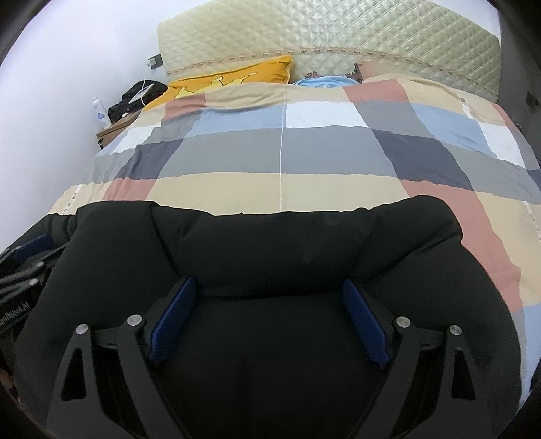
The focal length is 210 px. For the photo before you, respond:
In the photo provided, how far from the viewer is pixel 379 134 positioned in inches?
14.04

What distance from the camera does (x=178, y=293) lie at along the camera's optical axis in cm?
8.9

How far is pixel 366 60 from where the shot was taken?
572mm

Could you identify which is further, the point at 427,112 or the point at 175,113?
the point at 175,113

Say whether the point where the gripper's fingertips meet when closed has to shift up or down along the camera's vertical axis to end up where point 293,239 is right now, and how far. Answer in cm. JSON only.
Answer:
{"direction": "up", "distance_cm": 2.8}

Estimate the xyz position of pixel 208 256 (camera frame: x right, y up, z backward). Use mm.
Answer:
(-32, -18, -107)

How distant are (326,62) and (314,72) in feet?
0.239

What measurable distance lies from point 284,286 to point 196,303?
4.9 centimetres

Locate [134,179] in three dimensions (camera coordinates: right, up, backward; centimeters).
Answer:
(-30.7, 9.8, -39.9)

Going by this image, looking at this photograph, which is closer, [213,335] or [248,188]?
[213,335]

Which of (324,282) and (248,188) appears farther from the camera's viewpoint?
(248,188)

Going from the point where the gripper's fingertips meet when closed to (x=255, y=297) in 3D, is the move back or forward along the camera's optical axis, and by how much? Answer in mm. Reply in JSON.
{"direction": "back", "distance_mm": 21}

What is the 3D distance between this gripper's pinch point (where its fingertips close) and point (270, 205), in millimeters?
164

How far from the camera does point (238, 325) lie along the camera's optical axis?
9.3 cm

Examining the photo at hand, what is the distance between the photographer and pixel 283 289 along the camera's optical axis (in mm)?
107

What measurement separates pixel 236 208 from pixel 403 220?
22.4 cm

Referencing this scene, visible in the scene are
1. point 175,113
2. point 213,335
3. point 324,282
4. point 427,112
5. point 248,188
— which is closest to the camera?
point 213,335

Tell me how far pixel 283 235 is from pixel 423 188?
27.7cm

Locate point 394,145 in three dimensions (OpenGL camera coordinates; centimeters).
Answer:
(24.4, 14.9, -32.9)

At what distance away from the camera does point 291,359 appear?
7.9 cm

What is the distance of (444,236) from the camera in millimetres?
93

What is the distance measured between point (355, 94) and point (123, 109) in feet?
4.008

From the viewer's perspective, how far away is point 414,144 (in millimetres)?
322

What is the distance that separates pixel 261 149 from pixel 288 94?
29.9 cm

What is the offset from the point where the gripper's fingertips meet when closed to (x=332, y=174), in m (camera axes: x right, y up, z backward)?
(0.098, 0.109, -0.174)

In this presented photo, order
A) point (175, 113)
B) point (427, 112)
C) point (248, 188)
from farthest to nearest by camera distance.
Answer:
1. point (175, 113)
2. point (427, 112)
3. point (248, 188)

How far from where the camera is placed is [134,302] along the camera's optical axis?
9.0 centimetres
